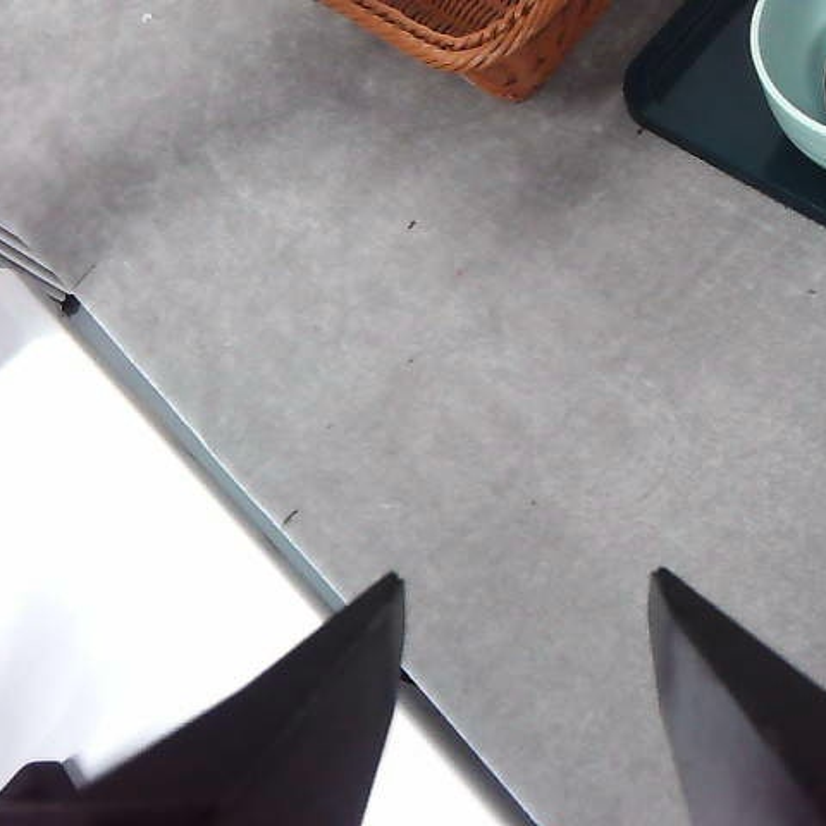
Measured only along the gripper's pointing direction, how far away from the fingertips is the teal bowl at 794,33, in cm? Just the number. 25.2
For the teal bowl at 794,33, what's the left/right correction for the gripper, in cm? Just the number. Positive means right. 11.1
